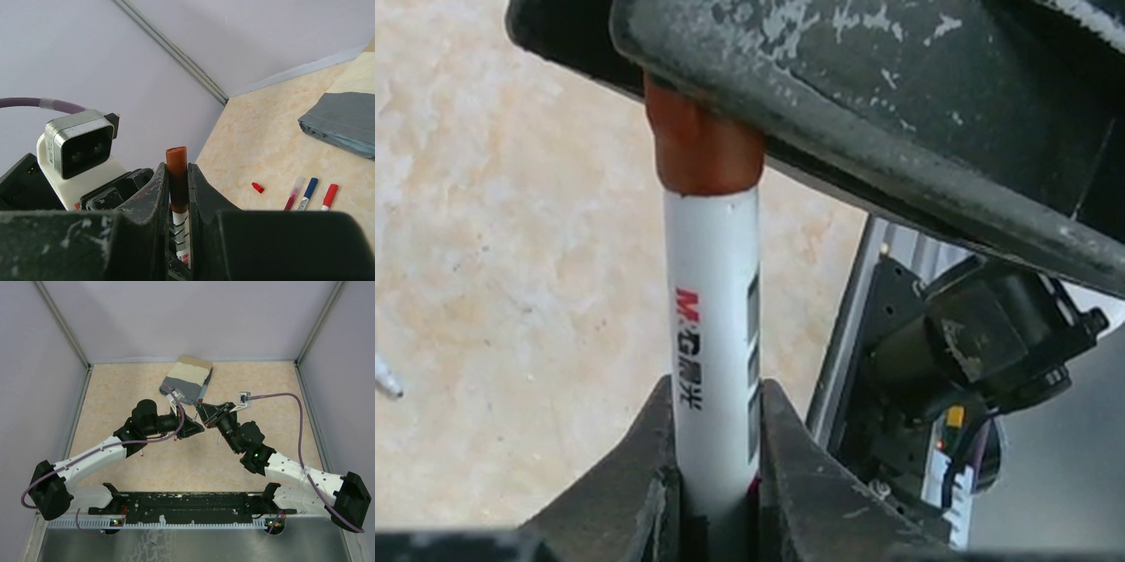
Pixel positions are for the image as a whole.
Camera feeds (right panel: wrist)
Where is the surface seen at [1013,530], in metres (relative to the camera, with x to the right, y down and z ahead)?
(0.182, 0.174, 0.548)

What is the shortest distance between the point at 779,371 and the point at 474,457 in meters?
0.20

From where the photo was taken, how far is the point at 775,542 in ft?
0.27

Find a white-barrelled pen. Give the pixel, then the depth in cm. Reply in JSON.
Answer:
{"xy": [715, 397], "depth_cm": 8.8}

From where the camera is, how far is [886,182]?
0.262 feet

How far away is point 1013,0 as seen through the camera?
84 mm

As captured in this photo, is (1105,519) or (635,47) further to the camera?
(1105,519)

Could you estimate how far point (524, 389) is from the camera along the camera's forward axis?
394 mm

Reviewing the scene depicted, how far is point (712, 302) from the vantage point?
0.08 metres

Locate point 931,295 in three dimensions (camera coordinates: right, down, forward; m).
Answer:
(0.107, 0.008, 0.466)

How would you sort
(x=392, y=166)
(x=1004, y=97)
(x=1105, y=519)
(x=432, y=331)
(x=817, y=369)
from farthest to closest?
(x=1105, y=519) → (x=817, y=369) → (x=392, y=166) → (x=432, y=331) → (x=1004, y=97)

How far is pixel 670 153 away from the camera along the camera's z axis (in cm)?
7.7

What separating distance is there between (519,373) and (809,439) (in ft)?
1.03

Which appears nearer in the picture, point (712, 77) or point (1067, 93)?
point (712, 77)

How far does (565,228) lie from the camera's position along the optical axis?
0.45 metres

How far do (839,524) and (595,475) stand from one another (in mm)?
32

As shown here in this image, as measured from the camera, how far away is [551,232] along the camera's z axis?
446 mm

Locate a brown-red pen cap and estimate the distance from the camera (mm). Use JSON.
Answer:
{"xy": [706, 155], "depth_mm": 76}

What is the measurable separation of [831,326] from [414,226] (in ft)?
0.90
